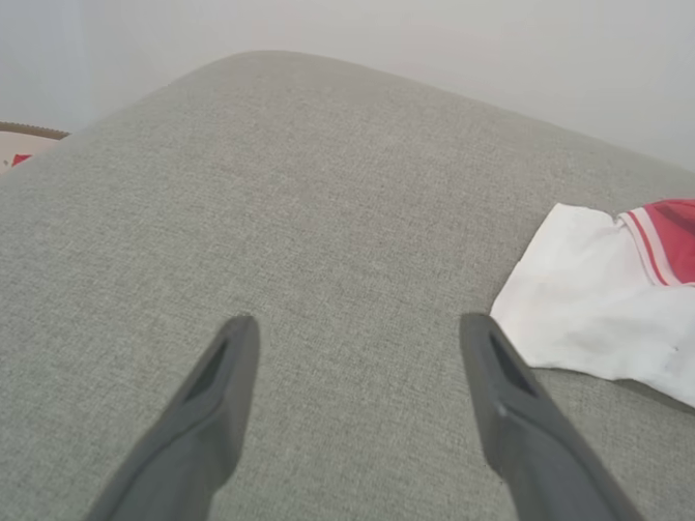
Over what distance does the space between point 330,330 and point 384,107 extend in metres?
0.224

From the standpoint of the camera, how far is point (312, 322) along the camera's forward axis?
0.236 m

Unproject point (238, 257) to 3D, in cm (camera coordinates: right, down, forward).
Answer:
(-5.5, -0.2, 26.0)

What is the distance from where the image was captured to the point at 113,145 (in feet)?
1.073

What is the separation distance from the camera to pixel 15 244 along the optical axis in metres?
0.256

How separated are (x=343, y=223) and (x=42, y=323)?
0.493 feet

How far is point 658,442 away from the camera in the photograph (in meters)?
0.209

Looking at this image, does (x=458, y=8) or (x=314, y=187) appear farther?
(x=458, y=8)

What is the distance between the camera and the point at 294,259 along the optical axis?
26.1cm

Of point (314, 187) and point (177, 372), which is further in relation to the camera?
point (314, 187)

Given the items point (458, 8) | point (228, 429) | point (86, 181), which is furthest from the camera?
point (458, 8)

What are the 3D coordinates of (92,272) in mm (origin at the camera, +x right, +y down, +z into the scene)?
(-121, 6, 247)

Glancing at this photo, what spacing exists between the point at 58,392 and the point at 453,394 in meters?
0.161

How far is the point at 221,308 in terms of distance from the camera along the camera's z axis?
0.779ft

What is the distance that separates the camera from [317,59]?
1.508 feet

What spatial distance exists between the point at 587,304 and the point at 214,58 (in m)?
0.666

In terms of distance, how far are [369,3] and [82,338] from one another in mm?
548

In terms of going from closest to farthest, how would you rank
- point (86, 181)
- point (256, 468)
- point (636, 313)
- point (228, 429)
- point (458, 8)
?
1. point (228, 429)
2. point (256, 468)
3. point (636, 313)
4. point (86, 181)
5. point (458, 8)

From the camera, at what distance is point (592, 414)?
0.215 meters

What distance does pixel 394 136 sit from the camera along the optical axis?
1.182ft

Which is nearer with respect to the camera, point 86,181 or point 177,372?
point 177,372

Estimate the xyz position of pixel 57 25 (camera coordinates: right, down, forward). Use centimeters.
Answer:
(-43.2, -35.1, 75.3)

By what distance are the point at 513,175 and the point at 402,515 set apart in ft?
0.742
